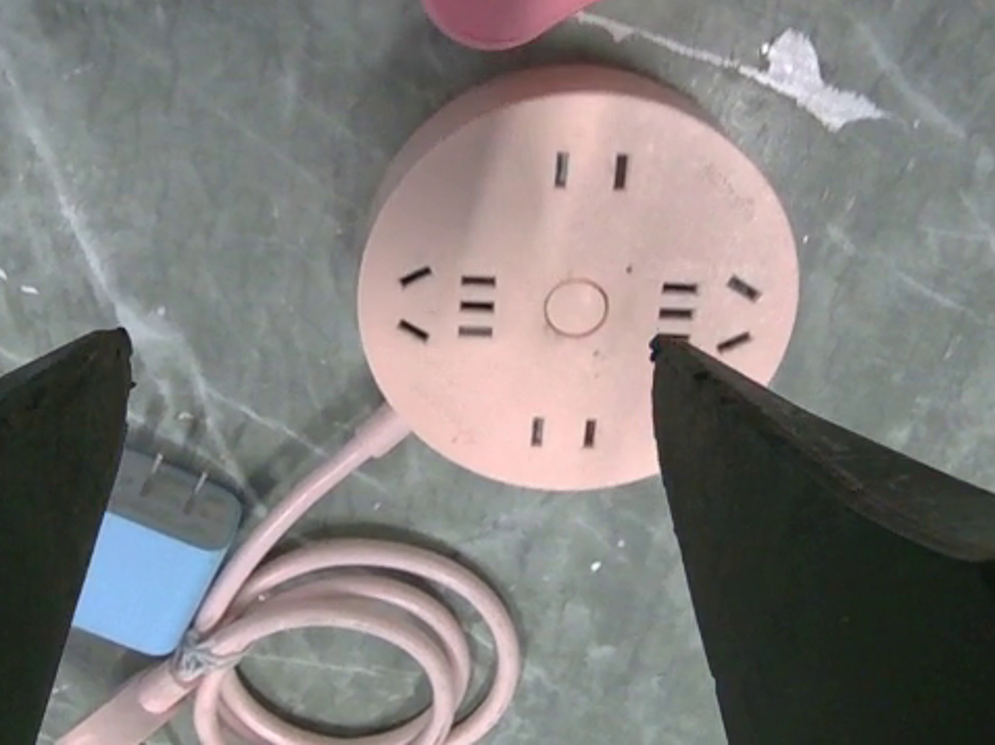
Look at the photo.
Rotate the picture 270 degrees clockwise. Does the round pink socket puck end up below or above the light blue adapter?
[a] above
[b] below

[a] above

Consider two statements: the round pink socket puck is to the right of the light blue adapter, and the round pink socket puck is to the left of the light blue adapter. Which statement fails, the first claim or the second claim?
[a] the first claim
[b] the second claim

[b] the second claim

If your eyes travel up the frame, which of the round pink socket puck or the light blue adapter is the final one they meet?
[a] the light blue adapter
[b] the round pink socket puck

[b] the round pink socket puck

